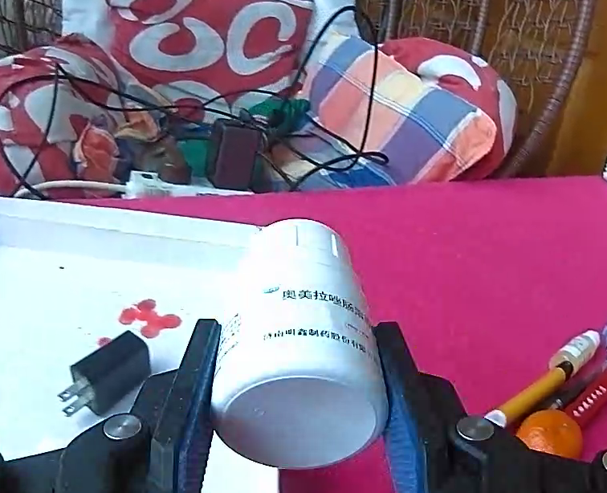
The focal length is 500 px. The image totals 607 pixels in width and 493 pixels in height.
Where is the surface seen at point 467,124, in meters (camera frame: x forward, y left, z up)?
(0.529, -0.187, 0.137)

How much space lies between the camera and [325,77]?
2.411 feet

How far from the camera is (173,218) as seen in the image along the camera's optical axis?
0.34m

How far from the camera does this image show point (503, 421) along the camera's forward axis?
0.25 m

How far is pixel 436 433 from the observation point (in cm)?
8.2

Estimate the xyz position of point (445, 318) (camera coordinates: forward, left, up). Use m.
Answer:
(0.353, -0.104, -0.054)

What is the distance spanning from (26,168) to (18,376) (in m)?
0.23

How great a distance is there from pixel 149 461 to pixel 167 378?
2.2 centimetres

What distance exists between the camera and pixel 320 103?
2.373 feet

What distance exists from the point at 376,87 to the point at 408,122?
0.295ft

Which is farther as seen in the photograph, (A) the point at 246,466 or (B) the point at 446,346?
(B) the point at 446,346

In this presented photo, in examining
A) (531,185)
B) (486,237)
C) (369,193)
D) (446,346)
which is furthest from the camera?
(531,185)

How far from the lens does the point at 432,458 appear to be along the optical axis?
7.7 cm

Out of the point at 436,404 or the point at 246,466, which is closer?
the point at 436,404

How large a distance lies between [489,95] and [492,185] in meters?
0.11

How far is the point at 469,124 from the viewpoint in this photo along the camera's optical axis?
52.9cm

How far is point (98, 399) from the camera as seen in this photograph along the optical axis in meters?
0.23

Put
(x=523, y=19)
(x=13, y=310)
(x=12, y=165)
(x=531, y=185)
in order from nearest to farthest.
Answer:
(x=13, y=310) < (x=12, y=165) < (x=531, y=185) < (x=523, y=19)

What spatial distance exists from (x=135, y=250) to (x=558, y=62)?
1.972 feet

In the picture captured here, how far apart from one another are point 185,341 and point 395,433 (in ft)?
0.74

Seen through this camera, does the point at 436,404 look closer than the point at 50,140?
Yes

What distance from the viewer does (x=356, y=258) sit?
40.4 cm

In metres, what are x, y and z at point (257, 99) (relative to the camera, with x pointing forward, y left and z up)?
(0.783, 0.075, 0.240)
